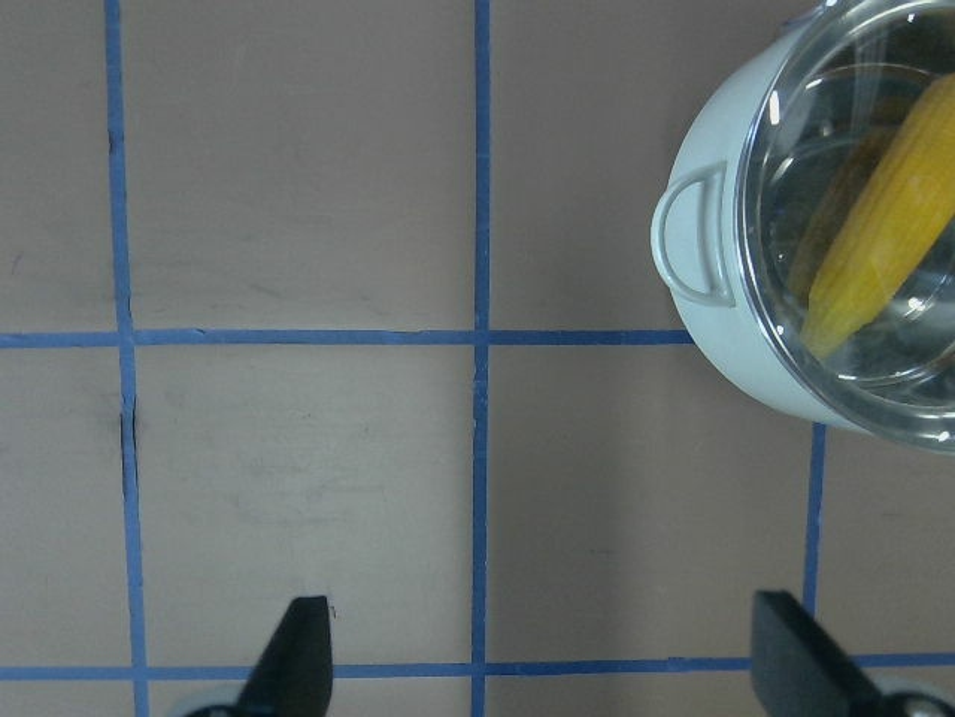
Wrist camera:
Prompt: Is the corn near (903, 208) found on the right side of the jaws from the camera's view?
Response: Yes

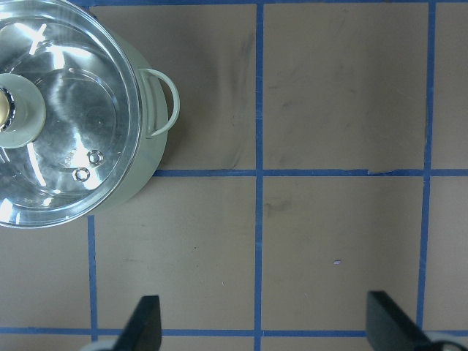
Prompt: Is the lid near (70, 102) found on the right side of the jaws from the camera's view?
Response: No

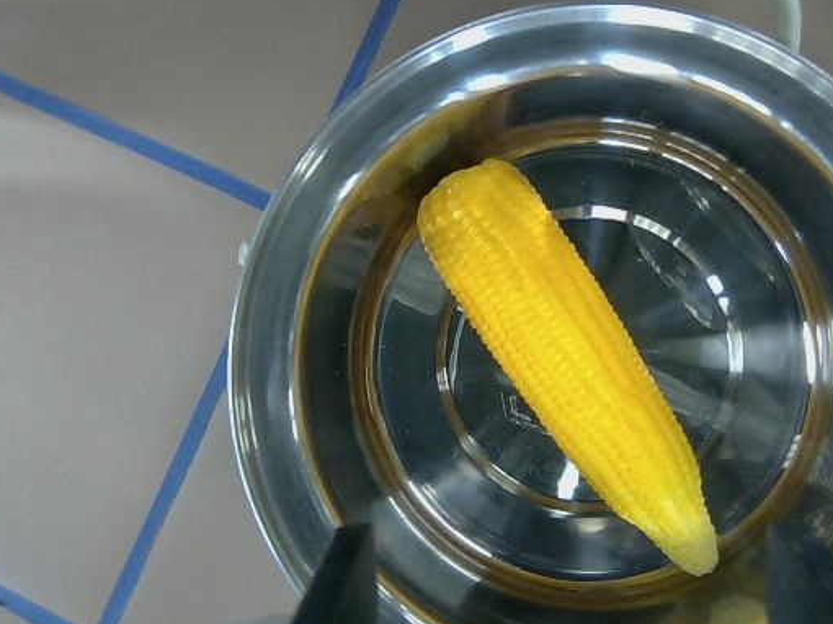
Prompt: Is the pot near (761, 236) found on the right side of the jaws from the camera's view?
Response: Yes

